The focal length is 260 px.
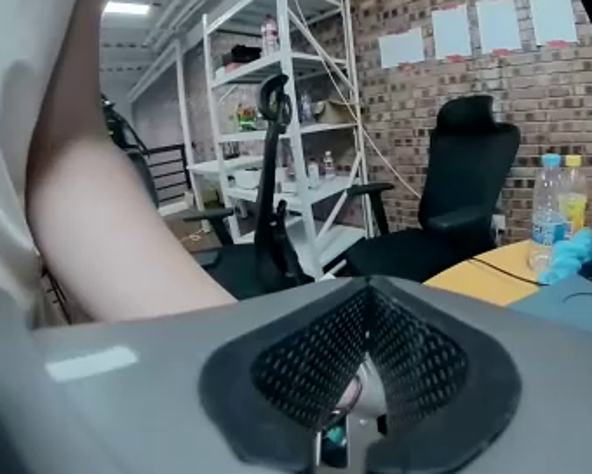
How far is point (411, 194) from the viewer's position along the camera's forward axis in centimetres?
159.2

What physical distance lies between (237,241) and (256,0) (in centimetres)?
178.6

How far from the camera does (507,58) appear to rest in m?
0.808

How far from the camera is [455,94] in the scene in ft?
3.612

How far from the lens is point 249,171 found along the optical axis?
6.231ft

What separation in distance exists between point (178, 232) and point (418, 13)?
313.1cm

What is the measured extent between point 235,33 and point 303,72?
72.2 cm

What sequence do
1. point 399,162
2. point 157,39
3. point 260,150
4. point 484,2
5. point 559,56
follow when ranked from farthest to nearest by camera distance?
point 157,39 → point 260,150 → point 399,162 → point 484,2 → point 559,56

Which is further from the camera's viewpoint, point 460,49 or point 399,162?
point 399,162

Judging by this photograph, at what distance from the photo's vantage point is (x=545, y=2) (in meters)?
0.524

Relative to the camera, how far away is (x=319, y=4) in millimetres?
1268

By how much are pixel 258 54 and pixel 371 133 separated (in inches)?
39.28

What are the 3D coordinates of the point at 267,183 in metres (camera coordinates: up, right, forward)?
(0.160, -0.092, 0.824)

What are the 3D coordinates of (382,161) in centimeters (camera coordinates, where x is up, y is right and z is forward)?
(49.2, 56.8, 164.6)

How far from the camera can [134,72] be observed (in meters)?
4.458

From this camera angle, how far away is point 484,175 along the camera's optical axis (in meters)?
0.867

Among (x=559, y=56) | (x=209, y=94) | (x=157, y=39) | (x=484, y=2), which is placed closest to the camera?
(x=559, y=56)

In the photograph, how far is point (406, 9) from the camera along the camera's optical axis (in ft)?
3.431

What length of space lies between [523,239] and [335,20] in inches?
74.58

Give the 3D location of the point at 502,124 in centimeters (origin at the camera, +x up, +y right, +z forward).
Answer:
(41.2, 82.6, 78.0)

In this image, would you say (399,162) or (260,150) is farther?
(260,150)

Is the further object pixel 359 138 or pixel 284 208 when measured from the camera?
pixel 359 138

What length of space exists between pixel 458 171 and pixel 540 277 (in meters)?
0.799
